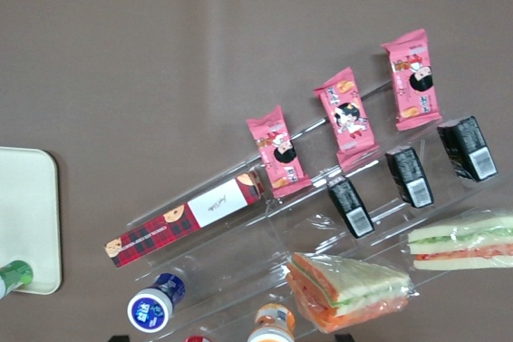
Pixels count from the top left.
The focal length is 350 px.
Can you see a sandwich? Answer yes or no.

yes

